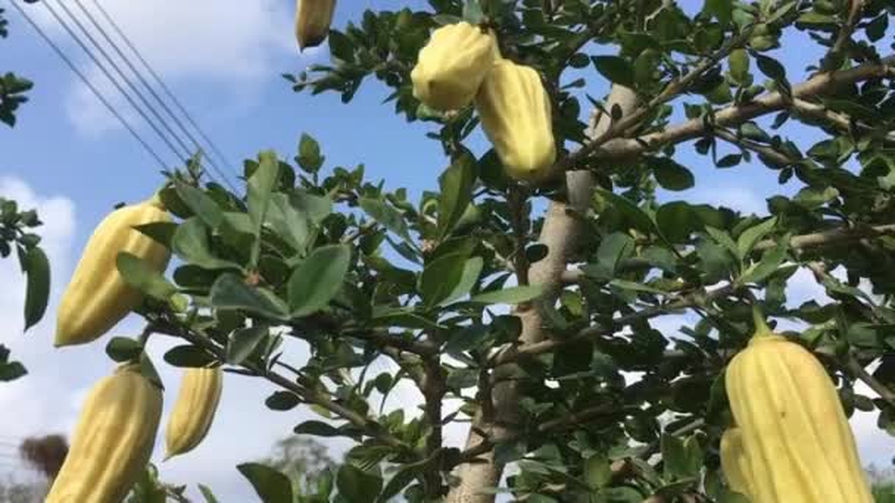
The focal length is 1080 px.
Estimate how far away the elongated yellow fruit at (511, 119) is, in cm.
73.0
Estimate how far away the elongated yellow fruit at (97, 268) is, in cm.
66.9
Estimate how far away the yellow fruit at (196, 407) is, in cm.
81.5
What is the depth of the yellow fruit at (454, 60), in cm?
72.4
